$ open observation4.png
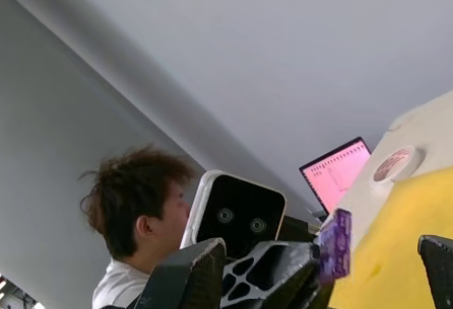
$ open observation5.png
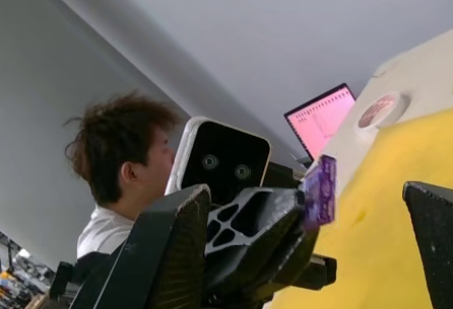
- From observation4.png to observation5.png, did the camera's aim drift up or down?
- down
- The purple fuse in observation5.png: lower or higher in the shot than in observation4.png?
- higher
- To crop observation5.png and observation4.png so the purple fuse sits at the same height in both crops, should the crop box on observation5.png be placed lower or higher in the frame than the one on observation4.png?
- higher
